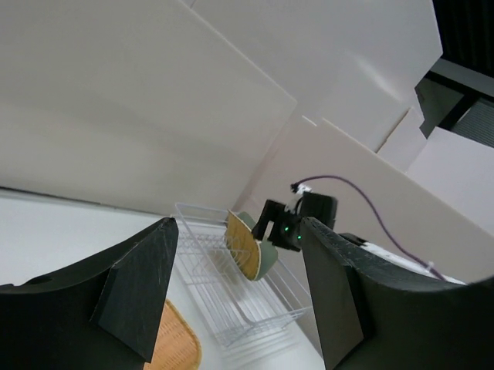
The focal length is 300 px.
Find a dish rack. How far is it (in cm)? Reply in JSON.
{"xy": [242, 308], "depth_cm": 83.3}
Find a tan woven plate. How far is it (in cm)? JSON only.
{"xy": [177, 348], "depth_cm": 58.6}
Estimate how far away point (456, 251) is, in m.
0.751
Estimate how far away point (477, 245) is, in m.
0.729
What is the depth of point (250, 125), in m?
1.021
